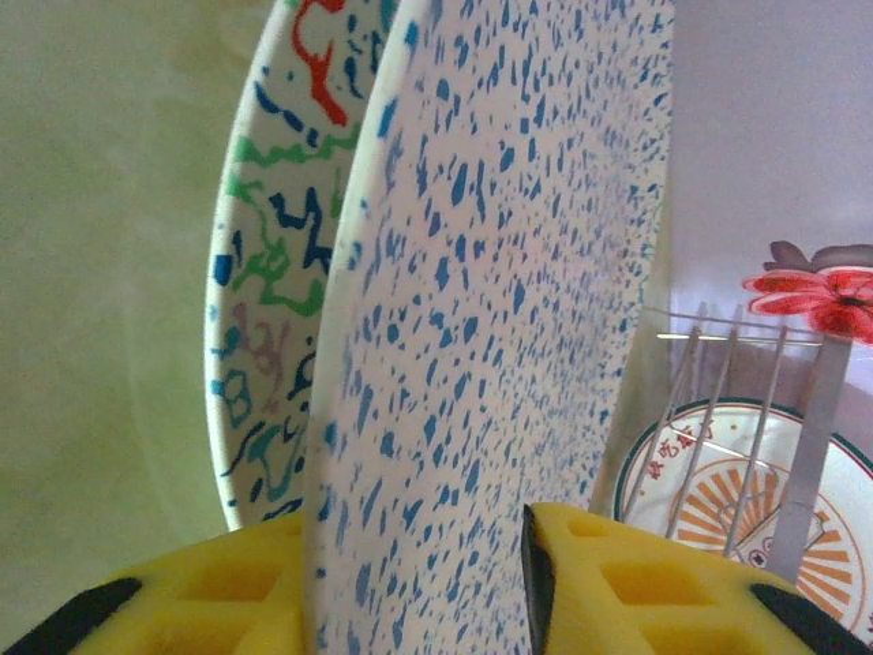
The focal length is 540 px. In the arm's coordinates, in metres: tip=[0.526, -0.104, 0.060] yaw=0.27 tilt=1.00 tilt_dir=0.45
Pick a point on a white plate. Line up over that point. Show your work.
White plate: at (835, 579)
Going straight down, the gripper lands at: (314, 438)
Offset right in the image ≈ 0.270 m
Offset up in the image ≈ -0.189 m
Image right, in the arm's axes = (cos(yaw), sin(yaw)) = (cos(0.27), sin(0.27)) = (0.964, 0.267)
Image up, in the arm's axes = (-sin(yaw), cos(yaw)) = (-0.267, 0.964)
Move = offset right × image right + offset up × image up = 0.270 × (0.964, 0.267) + (-0.189) × (-0.267, 0.964) = (0.311, -0.110) m
Target = tip + move = (0.526, -0.104) + (0.311, -0.110) = (0.837, -0.214) m
Distance to move = √(0.311² + (-0.110)²) = 0.330 m
Lined up to begin with (within 0.02 m)? 0.330 ≥ 0.02, so no
